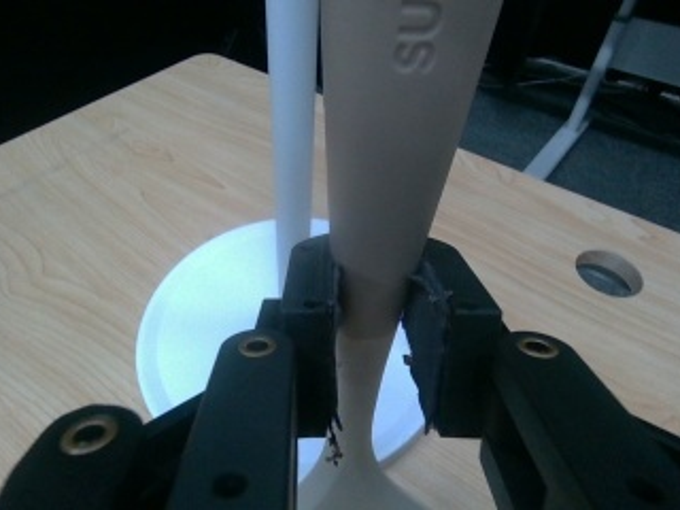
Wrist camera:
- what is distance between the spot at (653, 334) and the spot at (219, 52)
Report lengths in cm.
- The distance is about 157.5 cm.
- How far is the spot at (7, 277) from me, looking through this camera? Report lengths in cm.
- 34.7 cm or so.
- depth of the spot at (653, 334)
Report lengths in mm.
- It's about 332 mm away.
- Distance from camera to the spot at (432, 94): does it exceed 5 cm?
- Yep
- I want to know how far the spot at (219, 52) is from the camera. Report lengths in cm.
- About 156.3 cm from the camera.
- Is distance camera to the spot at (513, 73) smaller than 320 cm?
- Yep
